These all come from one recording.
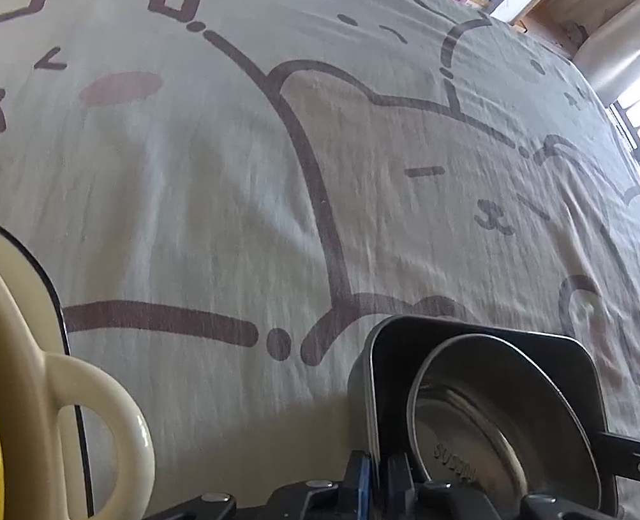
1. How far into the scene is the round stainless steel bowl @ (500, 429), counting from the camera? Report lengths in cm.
19.4 cm.
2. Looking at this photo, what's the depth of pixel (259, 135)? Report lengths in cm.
26.8 cm.
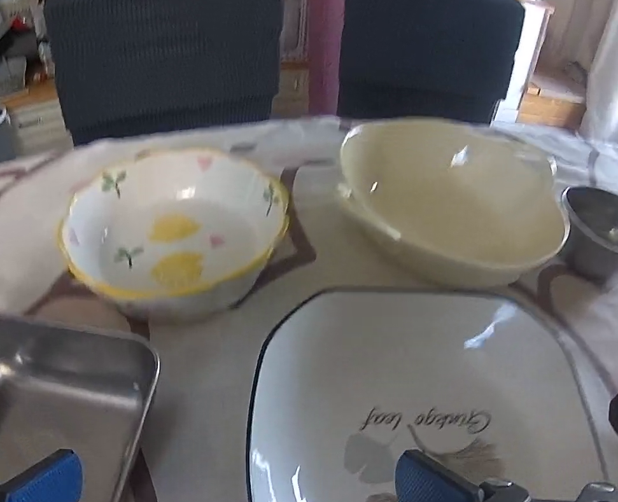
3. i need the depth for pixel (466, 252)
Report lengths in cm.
36.2 cm.
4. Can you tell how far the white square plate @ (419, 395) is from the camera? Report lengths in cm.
26.6 cm.
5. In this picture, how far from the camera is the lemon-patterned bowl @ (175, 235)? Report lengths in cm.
33.1 cm.
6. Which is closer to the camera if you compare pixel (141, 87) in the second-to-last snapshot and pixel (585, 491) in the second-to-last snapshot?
Pixel (585, 491) in the second-to-last snapshot.
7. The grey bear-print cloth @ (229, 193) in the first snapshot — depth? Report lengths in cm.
24.1 cm.
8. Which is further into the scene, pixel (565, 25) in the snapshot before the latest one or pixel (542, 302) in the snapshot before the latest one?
Pixel (565, 25) in the snapshot before the latest one.
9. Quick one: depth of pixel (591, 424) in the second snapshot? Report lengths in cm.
26.3 cm.
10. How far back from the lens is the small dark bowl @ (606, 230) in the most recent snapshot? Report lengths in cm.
39.9 cm.
